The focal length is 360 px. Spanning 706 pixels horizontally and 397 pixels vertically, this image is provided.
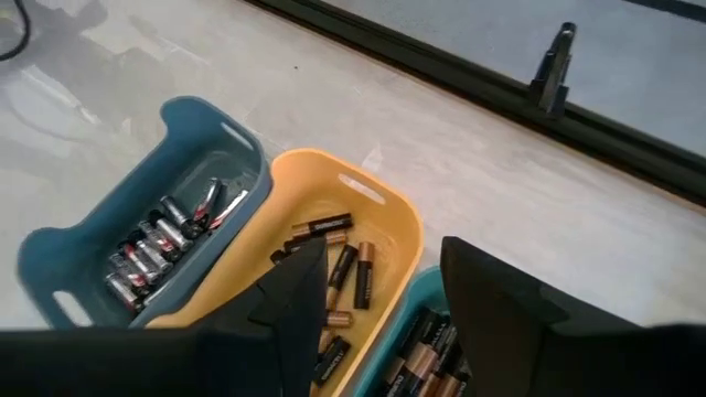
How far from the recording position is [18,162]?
0.331 m

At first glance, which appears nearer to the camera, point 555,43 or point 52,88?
point 555,43

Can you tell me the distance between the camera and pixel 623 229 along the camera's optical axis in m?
0.224

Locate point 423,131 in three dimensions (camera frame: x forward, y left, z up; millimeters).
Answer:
(274, -54, 50)

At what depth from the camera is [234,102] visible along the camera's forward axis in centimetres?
31.6

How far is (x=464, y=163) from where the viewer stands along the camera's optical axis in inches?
10.19

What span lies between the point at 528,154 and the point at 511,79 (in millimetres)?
59

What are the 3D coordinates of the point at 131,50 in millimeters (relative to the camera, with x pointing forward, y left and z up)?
(365, 227, 151)

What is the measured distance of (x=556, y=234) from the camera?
23.0 centimetres

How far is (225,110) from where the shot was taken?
0.314 meters

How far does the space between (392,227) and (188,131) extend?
0.167m

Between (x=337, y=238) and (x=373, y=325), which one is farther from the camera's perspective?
(x=337, y=238)

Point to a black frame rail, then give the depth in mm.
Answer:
(463,94), 280 mm

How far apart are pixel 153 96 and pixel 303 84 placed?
147mm

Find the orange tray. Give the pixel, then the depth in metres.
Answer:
[398,225], 0.217 metres

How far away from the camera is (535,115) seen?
24.9cm

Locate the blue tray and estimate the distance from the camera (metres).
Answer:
(76, 248), 0.248 metres

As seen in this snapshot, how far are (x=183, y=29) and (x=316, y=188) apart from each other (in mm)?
252

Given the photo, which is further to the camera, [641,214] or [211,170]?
[211,170]

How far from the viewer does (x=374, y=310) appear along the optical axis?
0.225 metres
